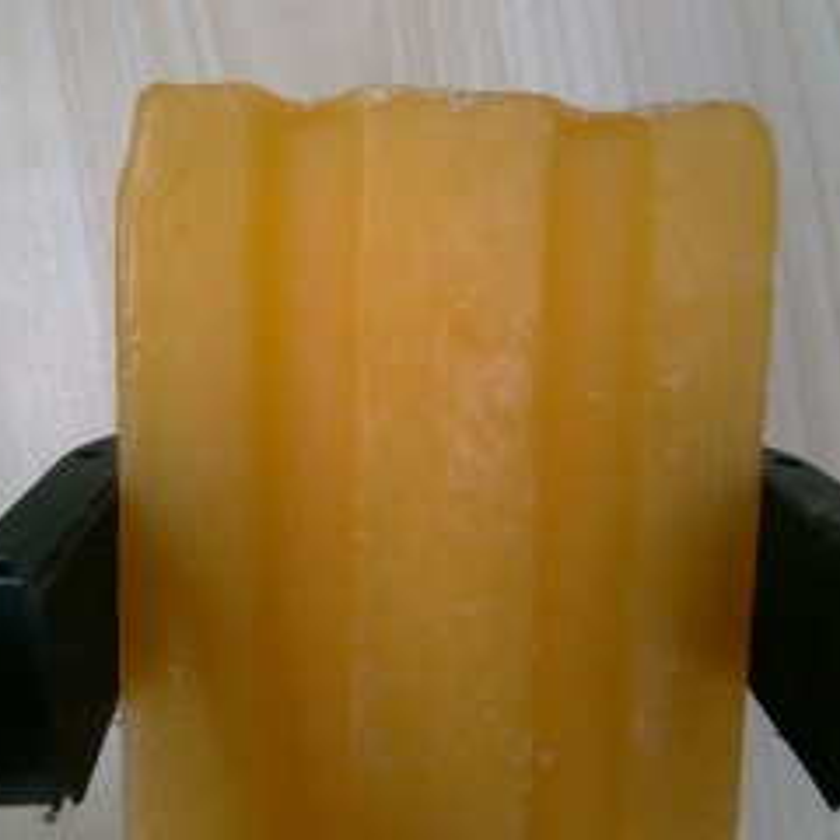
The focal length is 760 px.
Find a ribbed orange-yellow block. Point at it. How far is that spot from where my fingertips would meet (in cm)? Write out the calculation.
Where the fingertips would meet: at (408, 463), depth ≈ 11.2 cm
Ribbed orange-yellow block: at (446, 278), depth ≈ 7.5 cm
Ahead = object depth - fingertip depth = 7.5 - 11.2 = -3.7 cm
Right of the fingertips ≈ 0.1 cm
Down from the fingertips ≈ -2.0 cm
Distance = √(ahead² + right² + down²) = √((-3.7)² + 0.1² + (-2.0)²) = 4.2 cm
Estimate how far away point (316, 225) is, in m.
0.08
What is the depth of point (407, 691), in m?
0.08
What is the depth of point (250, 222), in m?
0.08
